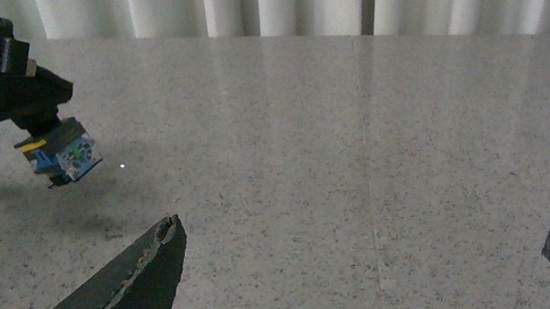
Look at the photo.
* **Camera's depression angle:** 34 deg
